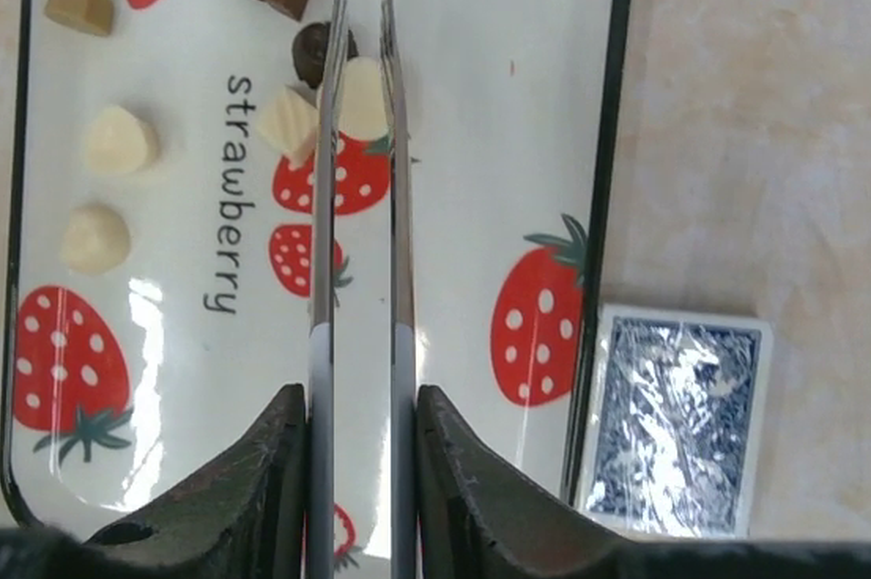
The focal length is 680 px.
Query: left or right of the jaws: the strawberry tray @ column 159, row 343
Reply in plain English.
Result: Relative to the end effector, the strawberry tray @ column 159, row 343 falls on the left.
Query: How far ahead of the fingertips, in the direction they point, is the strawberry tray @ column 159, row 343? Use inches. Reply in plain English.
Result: Ignoring sideways offset, the strawberry tray @ column 159, row 343 is ahead of the fingertips along the gripper's pointing direction by 4.5 inches.
